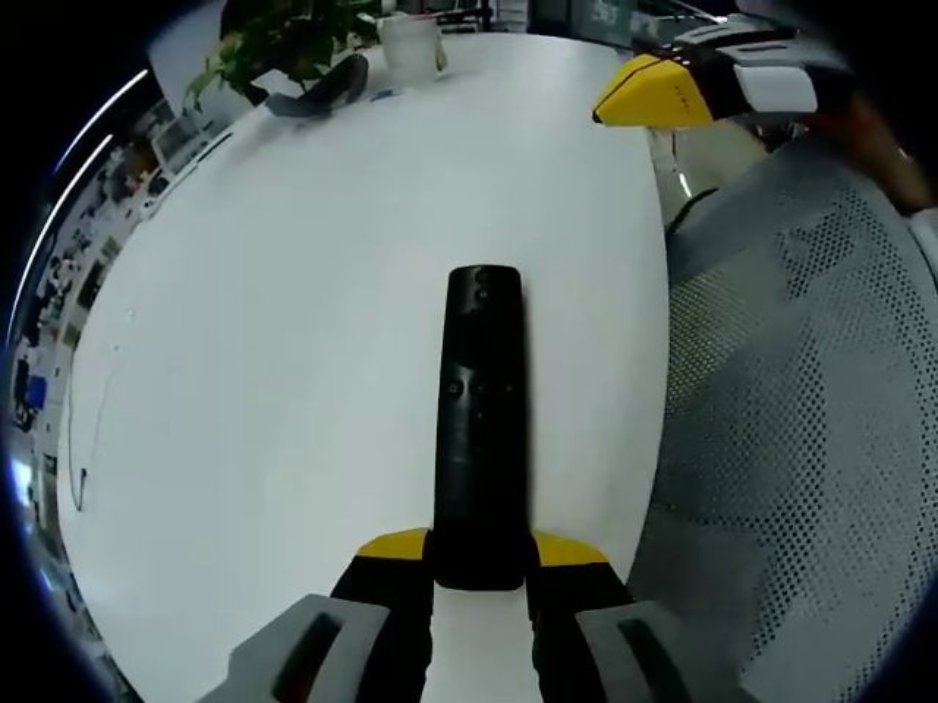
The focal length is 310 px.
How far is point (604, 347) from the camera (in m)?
0.152
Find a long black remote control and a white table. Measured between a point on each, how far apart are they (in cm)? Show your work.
Long black remote control: at (482, 412), depth ≈ 11.9 cm
White table: at (293, 322), depth ≈ 16.5 cm
Gap in the image plane ≈ 12.8 cm
Depth gap = 16.5 - 11.9 = 4.6 cm
Total distance = √(gap in the image plane² + depth gap²) = √(12.8² + 4.6²) = 13.6 cm
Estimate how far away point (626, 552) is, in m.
0.117
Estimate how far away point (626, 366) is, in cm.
14.8
